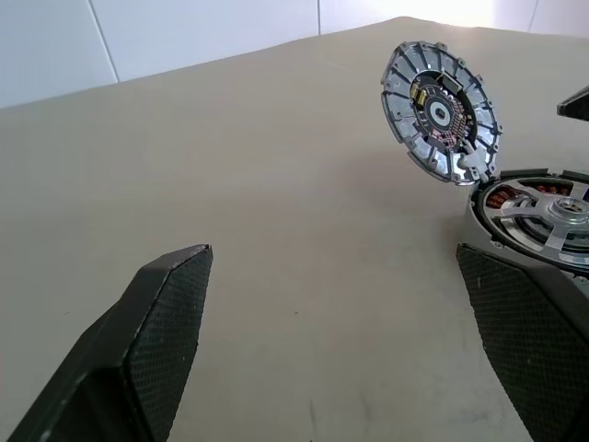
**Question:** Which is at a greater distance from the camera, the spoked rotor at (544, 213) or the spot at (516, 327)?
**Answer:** The spoked rotor at (544, 213) is further.

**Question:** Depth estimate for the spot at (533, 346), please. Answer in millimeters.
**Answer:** Roughly 70 millimeters from the viewpoint.

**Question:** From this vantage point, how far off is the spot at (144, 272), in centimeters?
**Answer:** 7.5 centimeters.

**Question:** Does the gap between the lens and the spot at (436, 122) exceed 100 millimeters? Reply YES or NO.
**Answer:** YES

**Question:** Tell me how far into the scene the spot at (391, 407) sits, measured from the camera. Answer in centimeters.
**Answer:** The spot at (391, 407) sits about 13.4 centimeters away.

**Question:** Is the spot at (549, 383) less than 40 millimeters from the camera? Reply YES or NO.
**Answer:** NO

